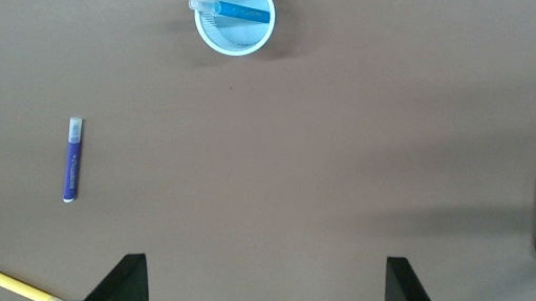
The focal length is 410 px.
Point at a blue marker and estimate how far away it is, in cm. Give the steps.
Pixel: (77, 123)
Edges: (69, 202), (77, 117)
Size in pixels = sqrt((77 - 69)^2 + (202 - 117)^2) = 85 px
True size ≈ 13.1 cm
Depth = focal length * true size / size in pixels = 410 * 13.1 / 85 = 63.2 cm
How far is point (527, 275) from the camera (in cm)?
64.5
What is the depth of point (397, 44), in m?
0.56
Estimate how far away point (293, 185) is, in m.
0.61
